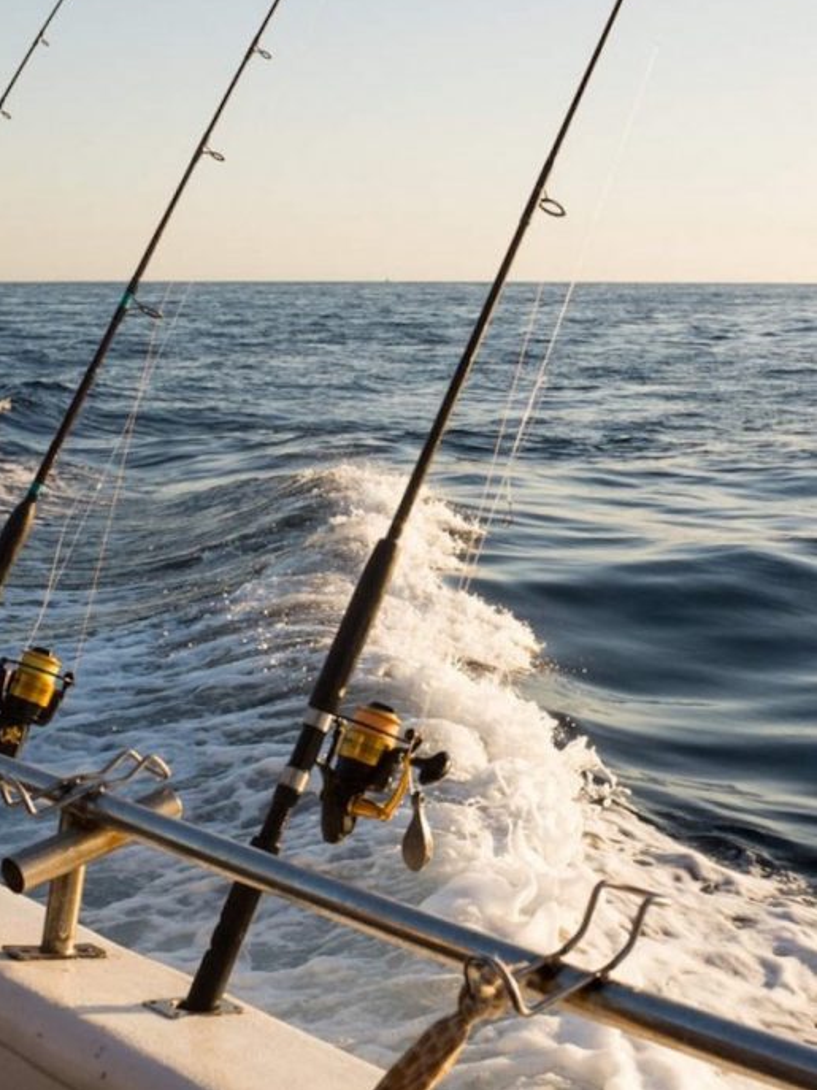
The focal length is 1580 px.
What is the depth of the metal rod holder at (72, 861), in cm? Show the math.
Edge pixels: (161, 786), (67, 959)
Real span ≈ 23.7 cm
Apparent span = √((161 − 67)² + (959 − 786)²) = 197 px
Depth = focal length × real span / apparent span = 1580 × 23.7 / 197 = 190.1 cm
